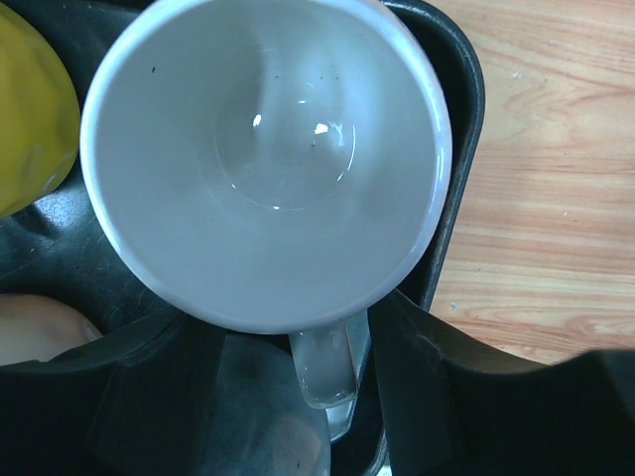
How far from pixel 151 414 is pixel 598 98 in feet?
0.65

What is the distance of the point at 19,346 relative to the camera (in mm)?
152

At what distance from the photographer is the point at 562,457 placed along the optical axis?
4.0 centimetres

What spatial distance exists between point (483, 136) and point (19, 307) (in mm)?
217

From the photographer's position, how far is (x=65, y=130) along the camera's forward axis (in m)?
0.14

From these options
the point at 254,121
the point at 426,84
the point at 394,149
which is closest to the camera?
the point at 426,84

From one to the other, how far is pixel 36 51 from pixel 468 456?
6.71 inches

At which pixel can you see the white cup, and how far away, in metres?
(268,159), 0.142 metres

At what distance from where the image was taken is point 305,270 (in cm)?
10.7

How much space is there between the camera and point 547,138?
16.6 cm

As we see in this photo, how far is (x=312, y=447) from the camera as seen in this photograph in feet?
0.47

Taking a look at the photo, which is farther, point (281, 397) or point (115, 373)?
point (281, 397)

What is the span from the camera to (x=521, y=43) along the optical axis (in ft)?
0.50

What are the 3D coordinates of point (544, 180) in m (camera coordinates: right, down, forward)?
(0.103, -0.024, 0.172)

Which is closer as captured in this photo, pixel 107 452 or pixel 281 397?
pixel 107 452

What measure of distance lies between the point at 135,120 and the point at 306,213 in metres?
0.06

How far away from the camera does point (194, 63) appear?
0.10 metres

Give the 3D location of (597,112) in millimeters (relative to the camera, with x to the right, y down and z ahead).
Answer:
(120, -52, 162)
